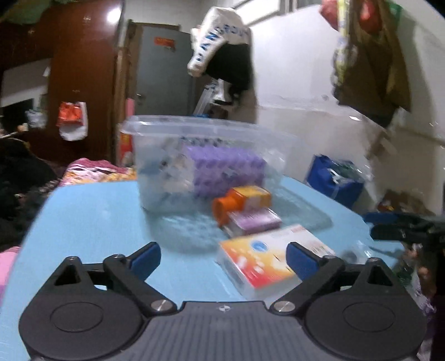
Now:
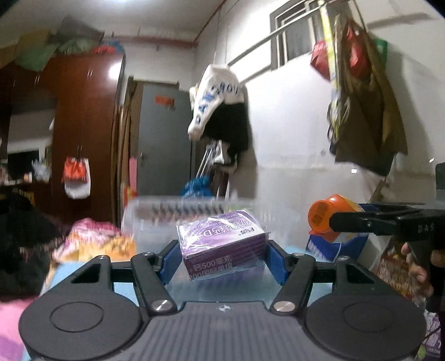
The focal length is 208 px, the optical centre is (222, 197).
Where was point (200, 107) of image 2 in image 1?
[203, 46]
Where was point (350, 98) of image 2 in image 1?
[357, 48]
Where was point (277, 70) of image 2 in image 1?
[285, 16]
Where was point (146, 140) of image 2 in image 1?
[144, 80]
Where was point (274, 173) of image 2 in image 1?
[274, 114]
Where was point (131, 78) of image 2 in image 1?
[130, 21]
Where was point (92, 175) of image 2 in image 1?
[89, 118]
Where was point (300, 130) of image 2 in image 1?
[304, 75]
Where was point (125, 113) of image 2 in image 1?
[123, 55]
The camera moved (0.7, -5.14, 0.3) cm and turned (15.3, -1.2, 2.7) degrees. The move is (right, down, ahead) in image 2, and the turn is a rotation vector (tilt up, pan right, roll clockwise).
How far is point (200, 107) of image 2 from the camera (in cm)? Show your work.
In image 1: (203, 46)
Lens distortion: too large to triangulate
Depth by eye ≈ 128.9 cm
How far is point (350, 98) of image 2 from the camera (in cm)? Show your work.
In image 1: (357, 48)
Lens distortion: too large to triangulate
Depth by eye ≈ 52.1 cm
